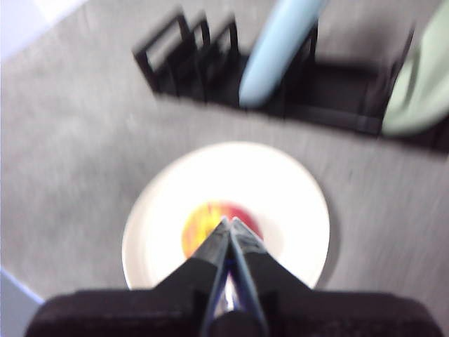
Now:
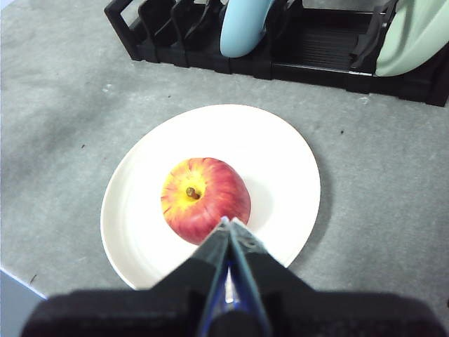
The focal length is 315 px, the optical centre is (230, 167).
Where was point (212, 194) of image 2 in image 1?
hidden
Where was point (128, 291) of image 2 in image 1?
on the gripper
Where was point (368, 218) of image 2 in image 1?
[375, 259]
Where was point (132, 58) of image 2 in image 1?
[154, 95]
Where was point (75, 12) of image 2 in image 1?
[101, 47]
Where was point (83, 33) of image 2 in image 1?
[108, 67]
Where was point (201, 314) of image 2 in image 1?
on the gripper
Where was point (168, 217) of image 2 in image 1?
[189, 251]
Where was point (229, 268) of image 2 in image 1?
moved
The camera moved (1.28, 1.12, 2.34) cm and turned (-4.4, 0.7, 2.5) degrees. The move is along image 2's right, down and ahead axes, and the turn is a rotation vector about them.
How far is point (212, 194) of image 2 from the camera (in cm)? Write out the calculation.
Same point in image 1: hidden, so can't triangulate
Depth by eye: about 22.7 cm
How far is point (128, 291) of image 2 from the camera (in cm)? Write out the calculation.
Same point in image 1: it moves with the camera, so can't triangulate
Depth by eye: about 5.8 cm
